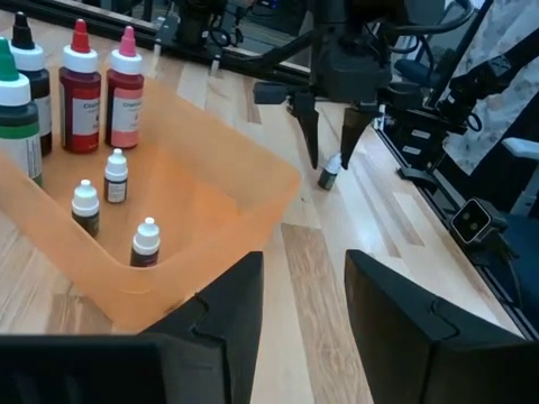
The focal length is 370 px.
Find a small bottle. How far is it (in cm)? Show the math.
Position in the image: (116, 170)
Edge pixels: (116, 148), (116, 202)
Size in the image = 202 - 148 = 54 px
Real size: about 4.9 cm
Depth = focal length * real size / size in the image = 370 * 4.9 / 54 = 33.6 cm
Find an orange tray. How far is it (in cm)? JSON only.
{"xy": [212, 185], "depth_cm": 39.6}
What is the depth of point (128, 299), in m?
0.21
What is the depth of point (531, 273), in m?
1.03
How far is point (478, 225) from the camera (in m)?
0.43
